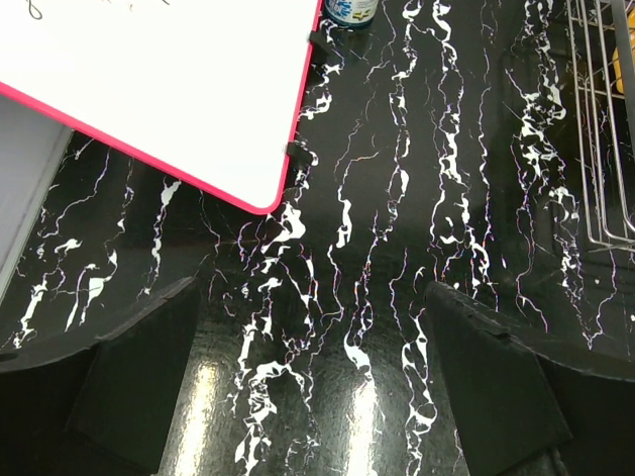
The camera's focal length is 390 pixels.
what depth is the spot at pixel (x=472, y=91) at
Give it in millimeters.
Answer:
I'd estimate 471 mm.
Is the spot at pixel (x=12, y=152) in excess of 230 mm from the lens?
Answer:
yes
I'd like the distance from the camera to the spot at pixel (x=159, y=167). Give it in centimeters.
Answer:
Roughly 29.1 cm.
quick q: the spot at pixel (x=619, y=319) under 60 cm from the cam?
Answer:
yes
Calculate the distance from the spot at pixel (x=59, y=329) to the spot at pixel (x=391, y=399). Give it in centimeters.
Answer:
29.7 cm or so.
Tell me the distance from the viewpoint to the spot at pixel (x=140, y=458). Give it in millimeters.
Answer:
The depth is 101 mm.
